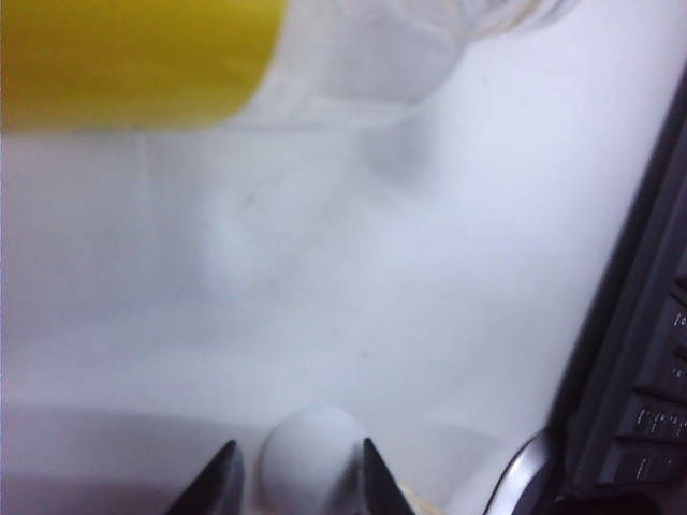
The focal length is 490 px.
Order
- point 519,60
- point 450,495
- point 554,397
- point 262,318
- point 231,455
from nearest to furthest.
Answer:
point 231,455 → point 262,318 → point 519,60 → point 450,495 → point 554,397

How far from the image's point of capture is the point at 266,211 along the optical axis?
0.104 m

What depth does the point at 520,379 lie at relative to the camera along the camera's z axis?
181mm

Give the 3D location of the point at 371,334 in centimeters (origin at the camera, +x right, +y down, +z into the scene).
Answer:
(0.6, 2.1, 13.1)

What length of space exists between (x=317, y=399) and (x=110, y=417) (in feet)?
0.160

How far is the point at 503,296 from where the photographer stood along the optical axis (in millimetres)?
163

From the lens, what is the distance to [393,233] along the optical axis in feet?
0.416

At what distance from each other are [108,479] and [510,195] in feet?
0.421

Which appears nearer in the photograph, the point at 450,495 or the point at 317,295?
the point at 317,295

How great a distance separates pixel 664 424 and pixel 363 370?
0.495ft

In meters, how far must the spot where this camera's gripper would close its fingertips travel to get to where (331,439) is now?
0.032

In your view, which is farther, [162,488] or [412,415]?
[412,415]

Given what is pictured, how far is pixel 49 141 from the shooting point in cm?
7.8

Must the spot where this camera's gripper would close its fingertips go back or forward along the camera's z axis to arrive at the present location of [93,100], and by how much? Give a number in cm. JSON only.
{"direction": "back", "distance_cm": 1.8}

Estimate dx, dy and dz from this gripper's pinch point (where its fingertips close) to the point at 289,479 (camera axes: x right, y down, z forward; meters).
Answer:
(-0.006, 0.017, 0.023)

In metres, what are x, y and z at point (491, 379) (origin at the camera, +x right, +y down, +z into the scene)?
(0.049, 0.043, 0.170)

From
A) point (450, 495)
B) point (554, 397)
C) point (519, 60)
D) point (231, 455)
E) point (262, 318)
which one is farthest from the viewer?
point (554, 397)

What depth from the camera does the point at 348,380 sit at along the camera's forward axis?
13.0 centimetres

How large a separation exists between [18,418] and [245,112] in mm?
69

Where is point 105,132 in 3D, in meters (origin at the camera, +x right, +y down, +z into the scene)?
(-0.041, -0.021, 0.082)

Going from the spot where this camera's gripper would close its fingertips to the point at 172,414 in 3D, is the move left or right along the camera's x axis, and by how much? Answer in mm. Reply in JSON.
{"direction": "left", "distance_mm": 28}

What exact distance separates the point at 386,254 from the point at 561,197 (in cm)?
7.8

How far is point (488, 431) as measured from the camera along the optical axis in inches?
6.99

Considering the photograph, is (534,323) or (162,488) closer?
(162,488)

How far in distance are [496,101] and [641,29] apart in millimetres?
80

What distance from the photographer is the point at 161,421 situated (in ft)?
0.332

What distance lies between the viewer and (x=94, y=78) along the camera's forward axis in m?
0.076
